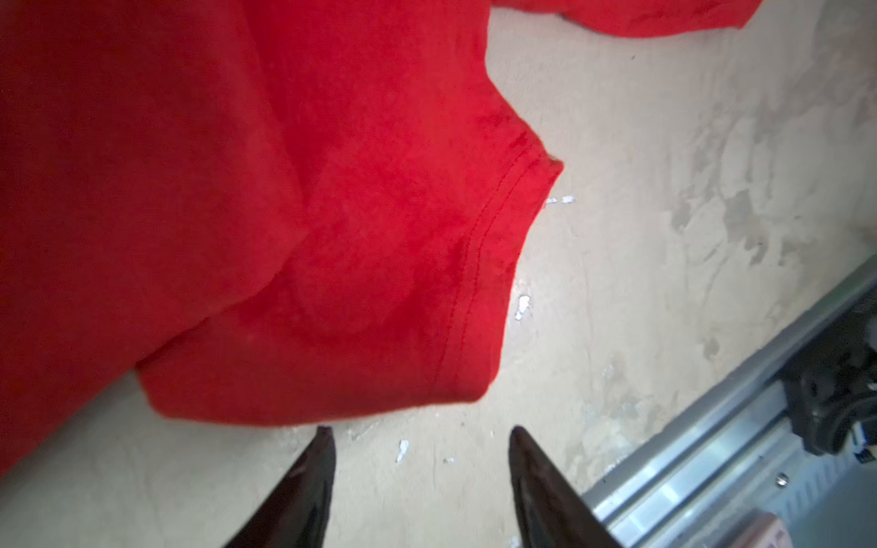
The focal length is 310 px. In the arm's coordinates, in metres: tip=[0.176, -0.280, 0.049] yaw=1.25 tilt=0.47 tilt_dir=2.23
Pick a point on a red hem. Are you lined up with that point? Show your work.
Red hem: at (473, 284)
Spot straight below the gripper: (401, 400)
Offset right in the image ≈ 0.032 m
Offset up in the image ≈ 0.040 m
Image right, in the arm's axes = (cos(yaw), sin(yaw)) = (cos(1.25), sin(1.25)) = (0.315, 0.949)
Image up, in the arm's axes = (-sin(yaw), cos(yaw)) = (-0.949, 0.315)
Move = offset right · image right + offset up · image up = 0.032 · (0.315, 0.949) + 0.040 · (-0.949, 0.315) = (-0.028, 0.043) m
Target = tip + move = (0.176, -0.280) + (-0.028, 0.043) = (0.148, -0.237) m
Distance to move = √((-0.028)² + 0.043²) = 0.051 m
Lined up (within 0.02 m)? 0.051 ≥ 0.02, so no
